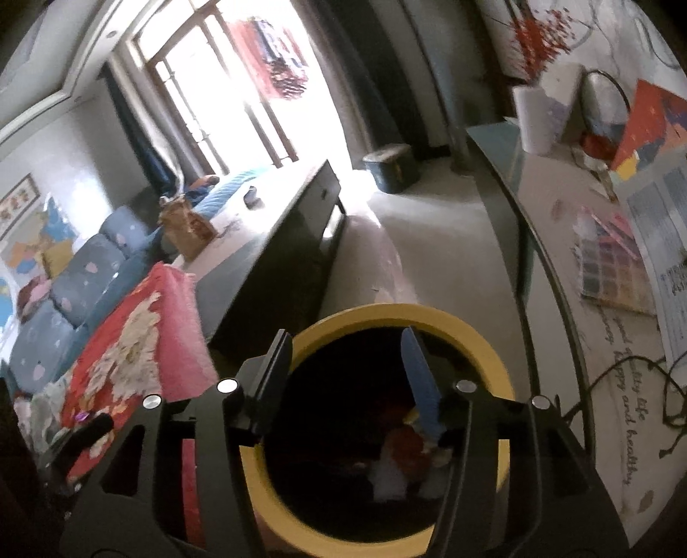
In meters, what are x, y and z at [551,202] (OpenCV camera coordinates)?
(0.412, -0.140, 0.395)

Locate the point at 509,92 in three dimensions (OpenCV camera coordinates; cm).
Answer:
(93.3, -101.9, 101.5)

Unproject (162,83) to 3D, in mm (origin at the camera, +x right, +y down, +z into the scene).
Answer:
(-1882, -1965, 1705)

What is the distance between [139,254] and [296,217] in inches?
73.21

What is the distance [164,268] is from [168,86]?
2598 mm

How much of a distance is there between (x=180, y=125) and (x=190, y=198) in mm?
952

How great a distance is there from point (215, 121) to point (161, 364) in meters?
2.65

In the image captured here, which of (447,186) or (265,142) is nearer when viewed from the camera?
(447,186)

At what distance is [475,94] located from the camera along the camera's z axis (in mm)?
1090

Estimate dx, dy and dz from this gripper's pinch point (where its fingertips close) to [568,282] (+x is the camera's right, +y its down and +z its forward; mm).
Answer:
(315, -23, 144)

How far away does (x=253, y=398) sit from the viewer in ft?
0.23

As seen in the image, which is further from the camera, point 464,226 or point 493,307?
point 464,226

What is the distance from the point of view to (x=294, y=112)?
2.33m

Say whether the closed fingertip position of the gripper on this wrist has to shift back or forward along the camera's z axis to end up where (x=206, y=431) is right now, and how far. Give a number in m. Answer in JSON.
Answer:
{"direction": "back", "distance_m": 0.076}

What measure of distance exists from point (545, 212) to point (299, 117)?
8.453ft

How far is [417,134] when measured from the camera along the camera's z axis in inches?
63.37

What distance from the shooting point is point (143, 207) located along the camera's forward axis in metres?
2.36

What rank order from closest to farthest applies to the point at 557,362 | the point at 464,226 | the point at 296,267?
the point at 557,362
the point at 296,267
the point at 464,226

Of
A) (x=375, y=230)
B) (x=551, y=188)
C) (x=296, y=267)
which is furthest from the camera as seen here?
(x=375, y=230)

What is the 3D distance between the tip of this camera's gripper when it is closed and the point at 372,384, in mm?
236

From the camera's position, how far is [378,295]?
3.403ft

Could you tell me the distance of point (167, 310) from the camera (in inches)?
16.44

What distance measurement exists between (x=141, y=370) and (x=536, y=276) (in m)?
0.68

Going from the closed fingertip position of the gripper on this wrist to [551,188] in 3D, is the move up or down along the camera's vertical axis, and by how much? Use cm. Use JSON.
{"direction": "up", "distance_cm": 21.9}

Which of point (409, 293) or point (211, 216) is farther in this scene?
point (211, 216)

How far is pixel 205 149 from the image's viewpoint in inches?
90.44

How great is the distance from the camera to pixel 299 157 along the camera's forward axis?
2.28 m
